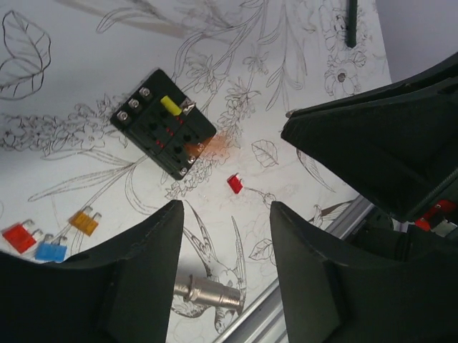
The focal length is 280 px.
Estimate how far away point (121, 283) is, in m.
0.068
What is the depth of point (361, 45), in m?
0.481
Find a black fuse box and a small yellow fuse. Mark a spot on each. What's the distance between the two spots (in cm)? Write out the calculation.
Black fuse box: at (158, 117), depth ≈ 24.4 cm
Small yellow fuse: at (86, 224), depth ≈ 22.7 cm
Gap in the image plane ≈ 10.6 cm
Depth gap = 24.4 - 22.7 = 1.7 cm
Distance = √(gap in the image plane² + depth gap²) = √(10.6² + 1.7²) = 10.7 cm
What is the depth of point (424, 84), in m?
0.146
